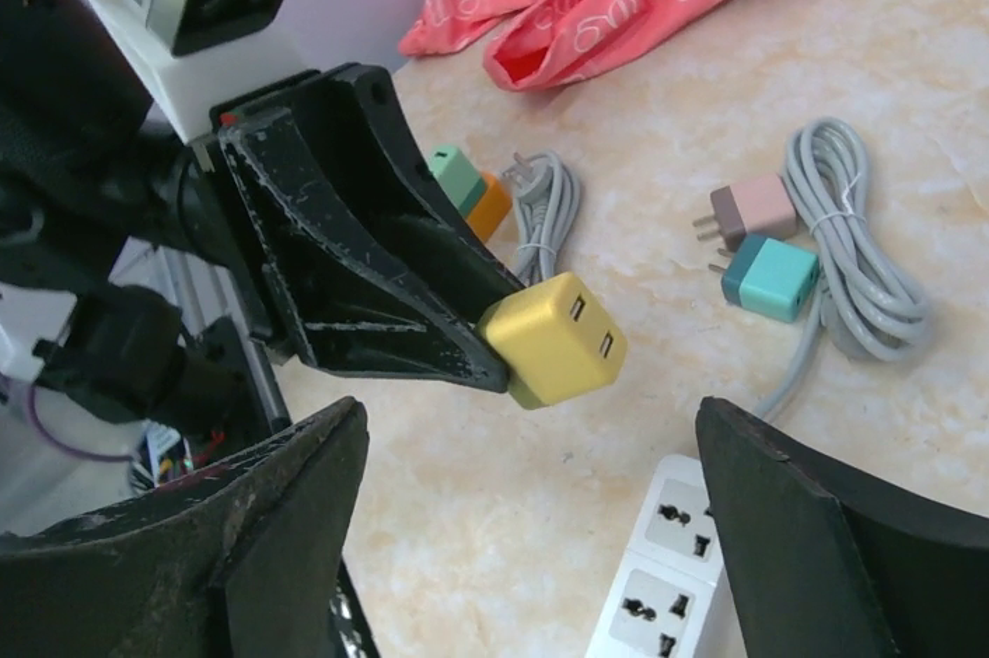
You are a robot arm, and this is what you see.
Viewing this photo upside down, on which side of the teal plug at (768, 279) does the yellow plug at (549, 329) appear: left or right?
Right.
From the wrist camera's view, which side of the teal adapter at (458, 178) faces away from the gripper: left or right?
Left.
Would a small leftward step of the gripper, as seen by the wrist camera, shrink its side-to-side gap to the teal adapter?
Yes.
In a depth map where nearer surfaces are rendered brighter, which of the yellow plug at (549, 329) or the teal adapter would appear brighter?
The yellow plug.
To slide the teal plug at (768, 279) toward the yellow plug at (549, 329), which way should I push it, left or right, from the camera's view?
Left.
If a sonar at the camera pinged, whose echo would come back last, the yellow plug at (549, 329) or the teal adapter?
The teal adapter.
